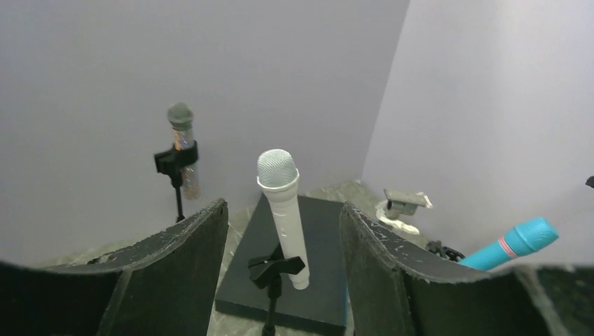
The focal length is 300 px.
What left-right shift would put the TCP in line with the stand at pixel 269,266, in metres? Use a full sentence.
I need to move sideways to line up with the stand at pixel 269,266, and the move is 0.033 metres left.

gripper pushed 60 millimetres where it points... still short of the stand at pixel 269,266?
Yes

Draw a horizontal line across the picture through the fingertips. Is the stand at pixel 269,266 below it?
Yes.

